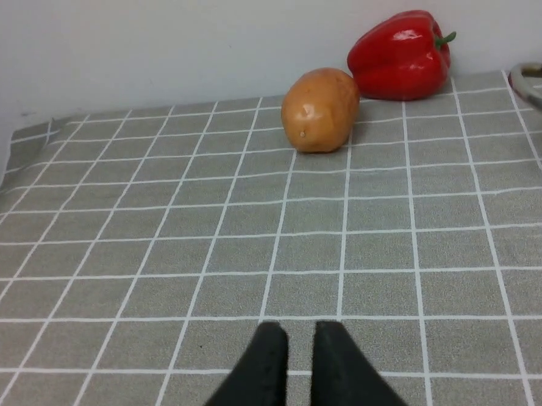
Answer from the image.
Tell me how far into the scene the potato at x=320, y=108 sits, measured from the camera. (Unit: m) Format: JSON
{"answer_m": 0.428}

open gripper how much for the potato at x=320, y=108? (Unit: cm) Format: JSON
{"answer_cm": 6.4}

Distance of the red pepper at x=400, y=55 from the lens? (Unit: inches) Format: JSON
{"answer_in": 18.8}

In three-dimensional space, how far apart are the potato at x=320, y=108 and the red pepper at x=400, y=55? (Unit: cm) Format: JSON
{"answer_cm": 10.3}

